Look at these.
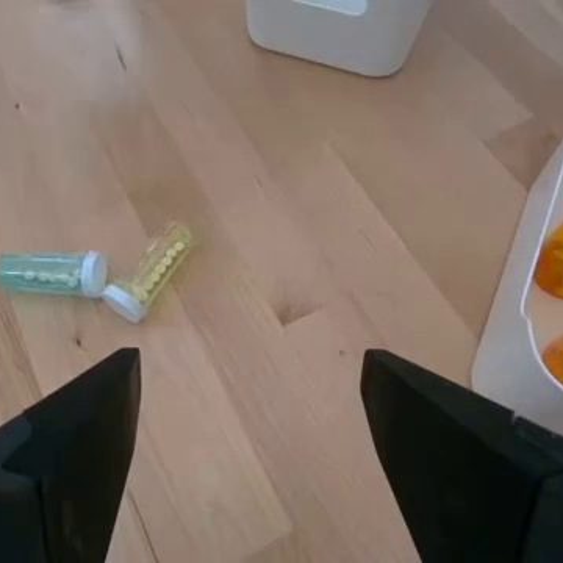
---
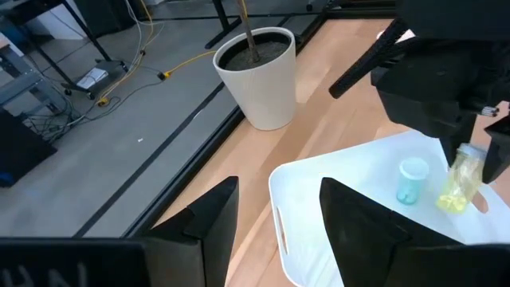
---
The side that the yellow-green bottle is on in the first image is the left.
